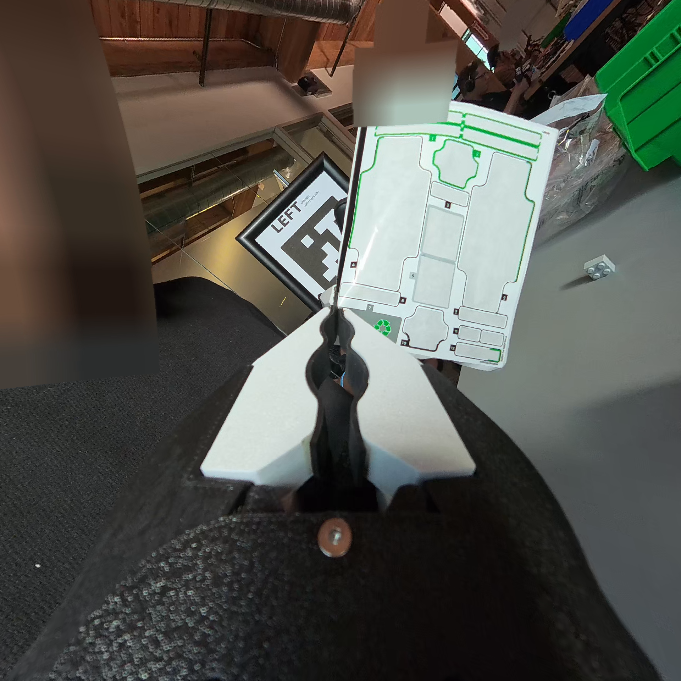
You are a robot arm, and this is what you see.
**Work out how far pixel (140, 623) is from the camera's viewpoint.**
It's roughly 4.1 centimetres from the lens.

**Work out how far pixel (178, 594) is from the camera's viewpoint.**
It's roughly 4.3 centimetres from the lens.

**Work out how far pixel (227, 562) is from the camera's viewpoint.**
It's roughly 4.7 centimetres from the lens.

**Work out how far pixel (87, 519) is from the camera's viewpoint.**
It's roughly 17.6 centimetres from the lens.

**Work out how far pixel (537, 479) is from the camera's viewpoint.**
It's roughly 6.2 centimetres from the lens.

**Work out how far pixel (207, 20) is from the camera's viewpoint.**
It's roughly 224.6 centimetres from the lens.

